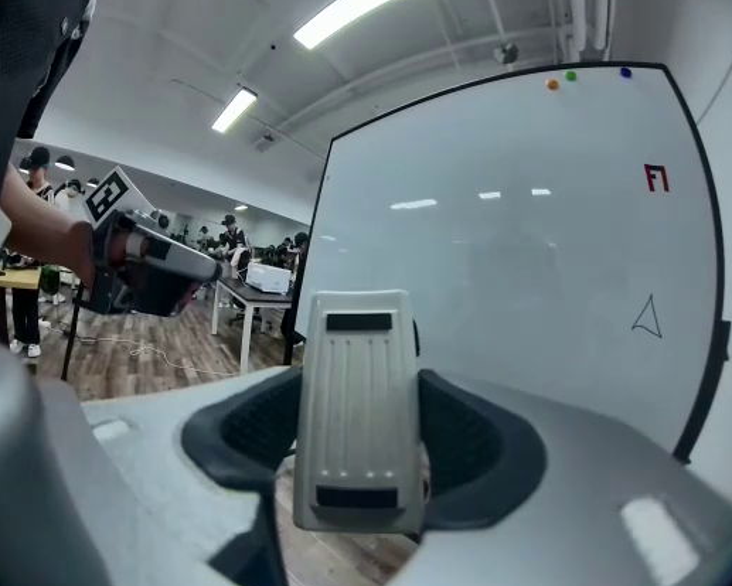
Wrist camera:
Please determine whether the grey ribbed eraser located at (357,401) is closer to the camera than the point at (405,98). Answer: yes
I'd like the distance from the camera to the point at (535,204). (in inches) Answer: I'd estimate 13.3 in.
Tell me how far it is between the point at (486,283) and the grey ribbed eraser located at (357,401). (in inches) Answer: My estimate is 16.3 in.
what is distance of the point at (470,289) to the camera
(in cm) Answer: Depth: 43.1 cm.
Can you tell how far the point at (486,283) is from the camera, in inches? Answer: Around 16.1 in.
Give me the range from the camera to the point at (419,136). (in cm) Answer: I'd say 52.5 cm.
